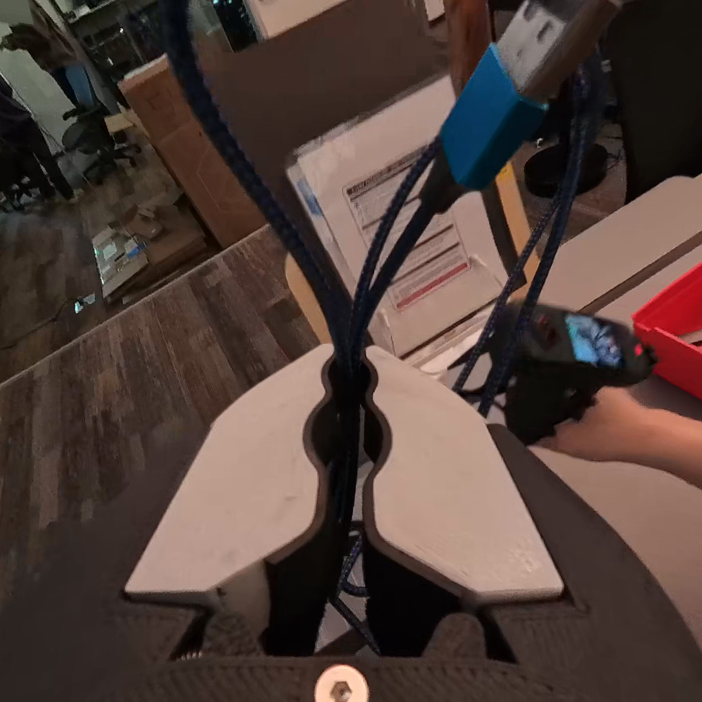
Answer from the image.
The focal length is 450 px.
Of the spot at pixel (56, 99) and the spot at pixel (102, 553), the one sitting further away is the spot at pixel (56, 99).
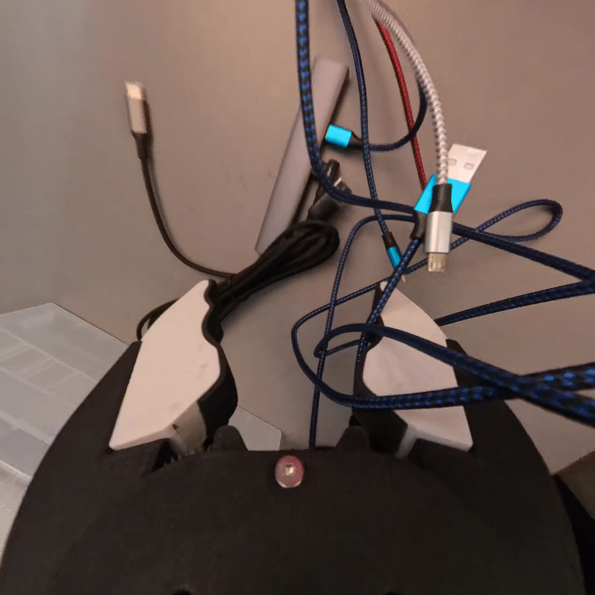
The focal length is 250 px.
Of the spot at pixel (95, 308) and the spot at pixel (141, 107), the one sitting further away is the spot at pixel (95, 308).
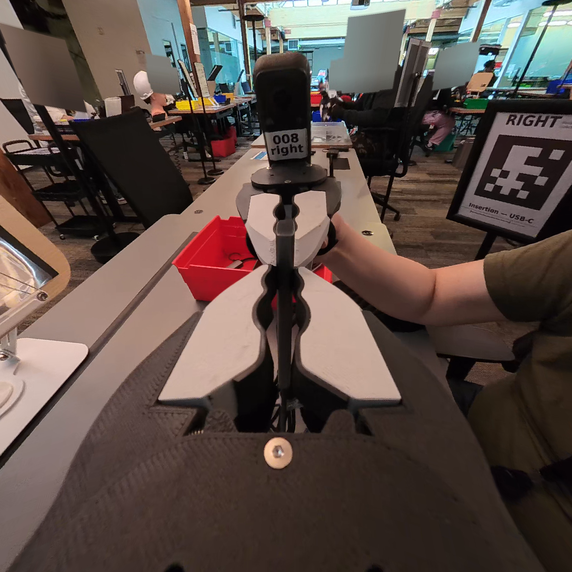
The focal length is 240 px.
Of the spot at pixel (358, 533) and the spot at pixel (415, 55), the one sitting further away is the spot at pixel (415, 55).
